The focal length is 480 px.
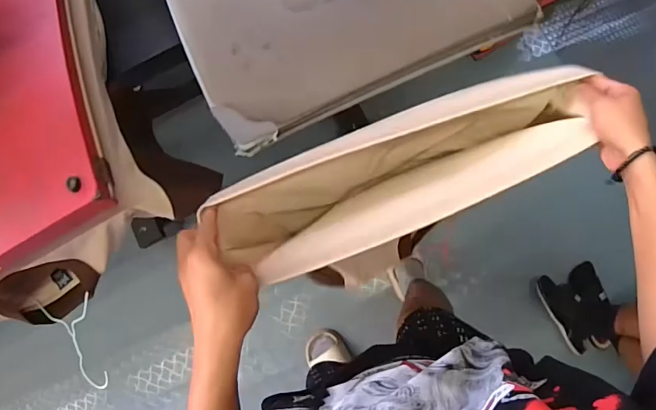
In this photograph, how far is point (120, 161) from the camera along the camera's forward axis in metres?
0.490

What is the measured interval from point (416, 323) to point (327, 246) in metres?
0.352

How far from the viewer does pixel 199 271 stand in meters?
0.429

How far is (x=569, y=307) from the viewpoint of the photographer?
1.282 m

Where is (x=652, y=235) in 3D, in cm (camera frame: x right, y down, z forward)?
(29.8, 3.4, 36.9)

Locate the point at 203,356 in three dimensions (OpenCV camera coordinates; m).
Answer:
(-0.114, 0.135, 0.404)

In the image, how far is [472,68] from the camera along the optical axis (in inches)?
56.58

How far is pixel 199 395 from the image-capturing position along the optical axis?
392 millimetres

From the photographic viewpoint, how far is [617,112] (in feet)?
1.322

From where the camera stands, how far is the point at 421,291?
1101mm

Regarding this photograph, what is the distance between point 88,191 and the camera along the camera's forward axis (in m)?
0.379

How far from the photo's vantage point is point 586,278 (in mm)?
1331

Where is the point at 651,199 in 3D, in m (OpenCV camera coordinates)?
(0.297, 0.000, 0.369)
